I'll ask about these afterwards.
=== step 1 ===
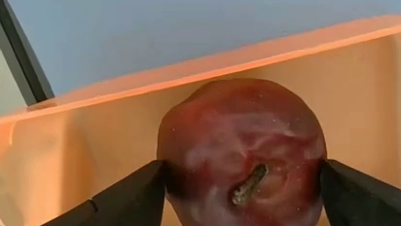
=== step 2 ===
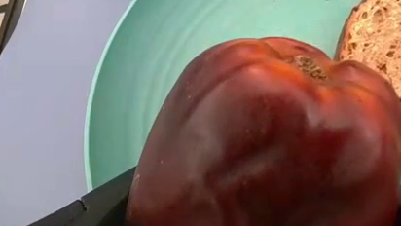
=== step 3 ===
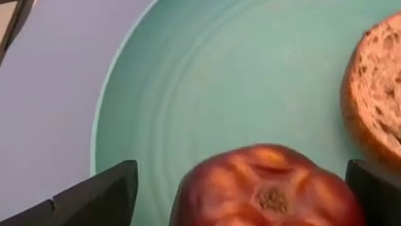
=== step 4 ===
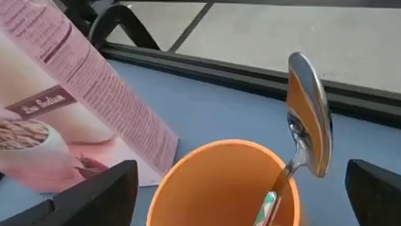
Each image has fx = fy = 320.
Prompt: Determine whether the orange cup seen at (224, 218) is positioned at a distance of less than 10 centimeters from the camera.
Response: No

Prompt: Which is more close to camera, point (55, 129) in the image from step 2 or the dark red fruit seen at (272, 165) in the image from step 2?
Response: It's the dark red fruit seen at (272, 165) in the image from step 2.

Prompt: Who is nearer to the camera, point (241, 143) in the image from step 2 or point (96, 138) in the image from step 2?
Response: Point (241, 143) in the image from step 2 is the nearer one.

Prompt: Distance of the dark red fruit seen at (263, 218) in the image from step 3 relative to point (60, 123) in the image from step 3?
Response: About 18 centimeters.

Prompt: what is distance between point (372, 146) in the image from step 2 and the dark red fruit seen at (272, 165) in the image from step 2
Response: Roughly 2 centimeters.

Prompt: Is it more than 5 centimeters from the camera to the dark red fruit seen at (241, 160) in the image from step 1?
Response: Yes

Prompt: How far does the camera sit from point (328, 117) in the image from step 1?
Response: 16 centimeters.

